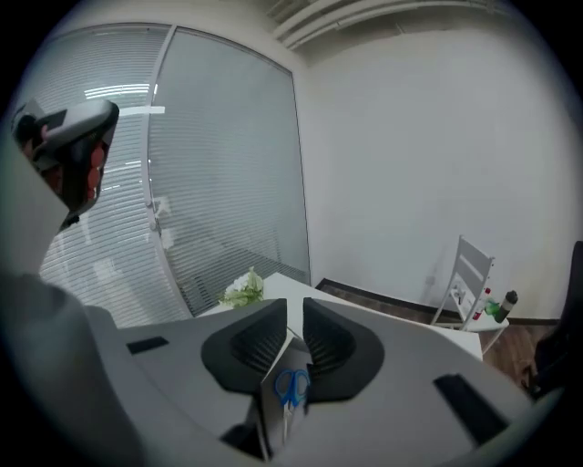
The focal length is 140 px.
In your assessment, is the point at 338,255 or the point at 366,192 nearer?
the point at 366,192

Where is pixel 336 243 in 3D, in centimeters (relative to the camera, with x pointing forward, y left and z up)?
(127.2, -41.5, -11.6)

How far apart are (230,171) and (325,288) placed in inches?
55.67

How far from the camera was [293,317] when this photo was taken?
0.375 m

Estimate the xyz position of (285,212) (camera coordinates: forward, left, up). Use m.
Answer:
(1.088, 0.058, 0.157)

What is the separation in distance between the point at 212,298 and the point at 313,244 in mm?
1025

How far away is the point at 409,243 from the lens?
0.902 metres

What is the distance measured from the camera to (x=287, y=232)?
1.133 meters

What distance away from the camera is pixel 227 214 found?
0.737 metres

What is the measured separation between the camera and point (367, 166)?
0.964 metres

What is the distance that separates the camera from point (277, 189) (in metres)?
0.990

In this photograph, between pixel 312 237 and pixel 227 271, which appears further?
pixel 312 237

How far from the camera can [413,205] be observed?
82.6cm

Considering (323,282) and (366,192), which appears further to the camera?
(323,282)

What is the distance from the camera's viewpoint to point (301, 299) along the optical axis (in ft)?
1.468

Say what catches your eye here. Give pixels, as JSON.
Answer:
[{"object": "scissors", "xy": [292, 384]}]

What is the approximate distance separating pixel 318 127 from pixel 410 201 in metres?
0.983

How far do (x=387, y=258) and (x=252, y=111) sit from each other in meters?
1.519
